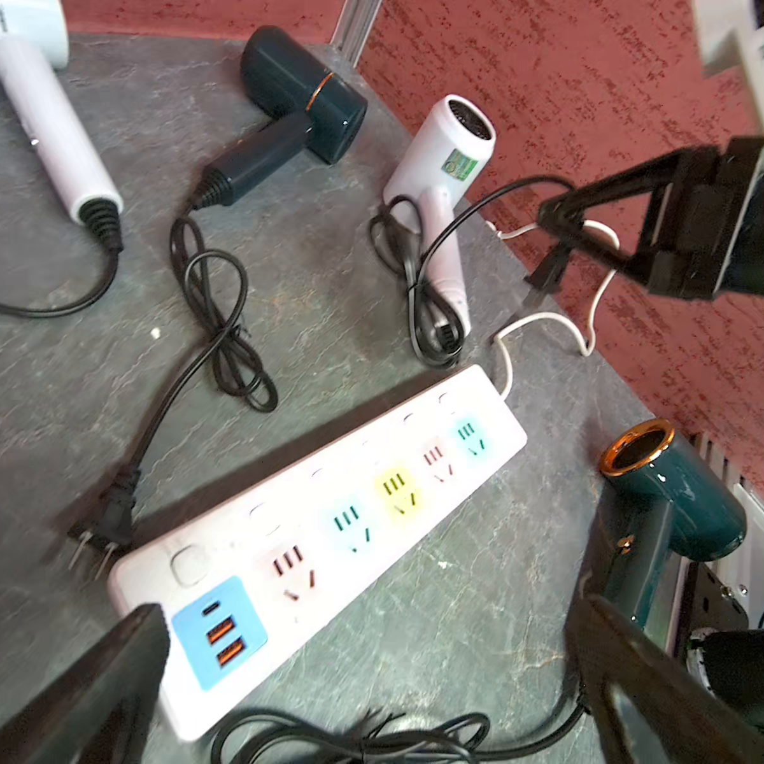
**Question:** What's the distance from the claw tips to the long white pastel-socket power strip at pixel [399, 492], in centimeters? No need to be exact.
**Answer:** 19 cm.

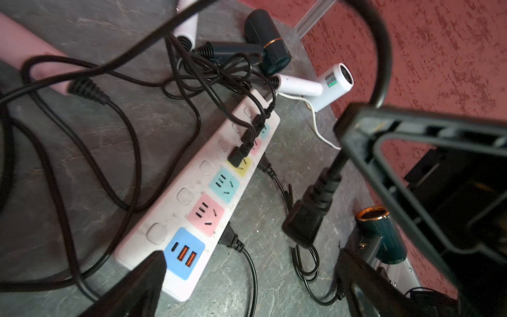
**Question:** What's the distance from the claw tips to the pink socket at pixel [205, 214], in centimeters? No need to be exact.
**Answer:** 12 cm.

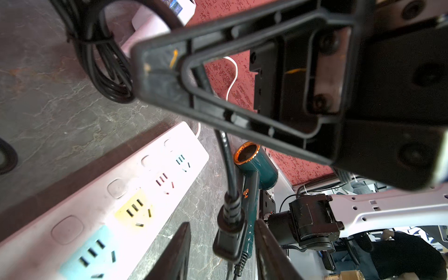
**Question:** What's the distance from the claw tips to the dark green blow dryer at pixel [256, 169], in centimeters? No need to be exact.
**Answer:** 29 cm.

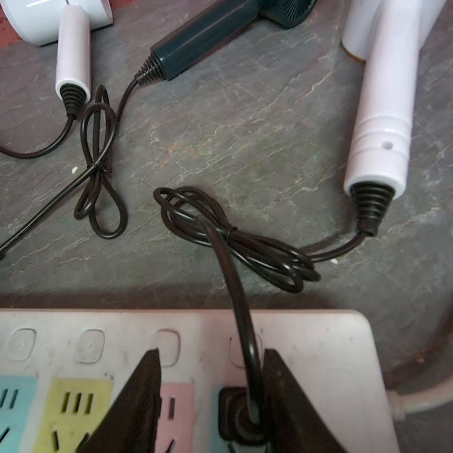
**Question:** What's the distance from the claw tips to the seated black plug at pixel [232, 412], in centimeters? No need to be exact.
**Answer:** 3 cm.

